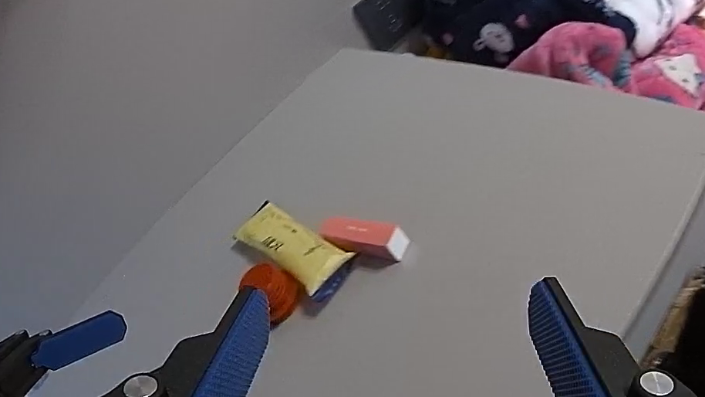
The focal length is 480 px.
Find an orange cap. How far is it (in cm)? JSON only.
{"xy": [282, 290], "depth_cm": 32.5}
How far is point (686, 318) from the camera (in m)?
0.311
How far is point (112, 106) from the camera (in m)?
0.464
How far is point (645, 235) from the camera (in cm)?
25.1
